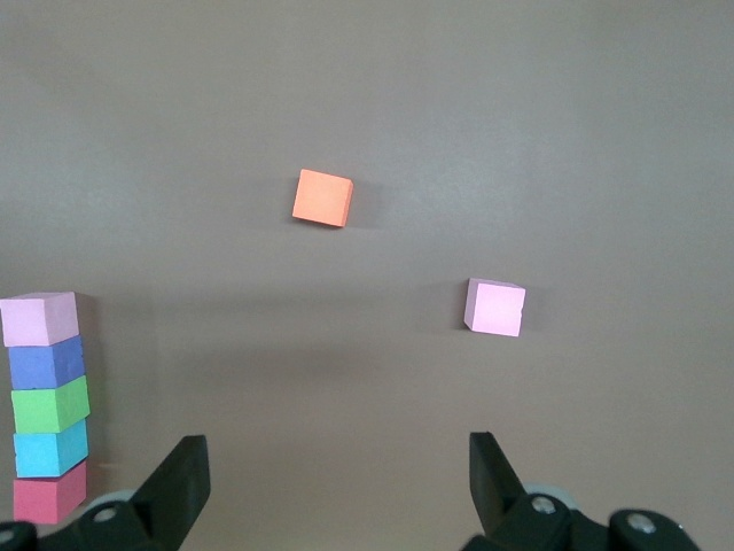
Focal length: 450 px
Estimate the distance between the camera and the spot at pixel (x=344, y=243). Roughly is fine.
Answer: ~61 cm
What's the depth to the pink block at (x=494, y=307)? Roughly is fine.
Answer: ~56 cm
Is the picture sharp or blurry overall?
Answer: Mostly sharp
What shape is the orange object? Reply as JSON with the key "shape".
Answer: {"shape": "cube"}
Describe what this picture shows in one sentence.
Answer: Two dark gripper fingers reach in over a plain grey surface with a stack of five colourful blocks on the left and two separate blocks, one orange and one pale pink, further out.
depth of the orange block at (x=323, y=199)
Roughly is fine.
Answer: ~55 cm
